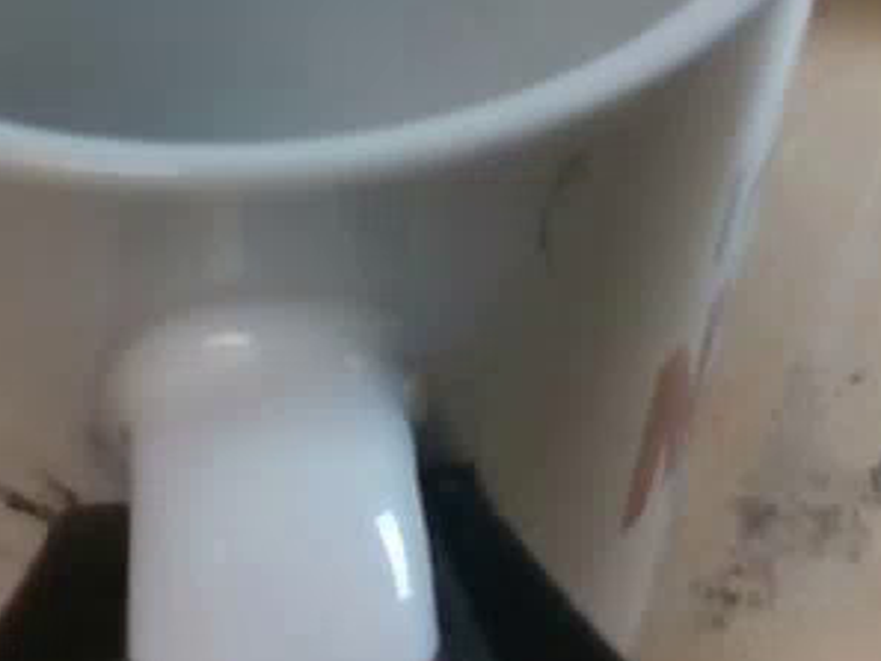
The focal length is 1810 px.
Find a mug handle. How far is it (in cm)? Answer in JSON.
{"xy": [283, 612], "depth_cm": 9.2}
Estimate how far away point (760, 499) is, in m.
0.244
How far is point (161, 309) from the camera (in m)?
0.111
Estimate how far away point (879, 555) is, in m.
0.238
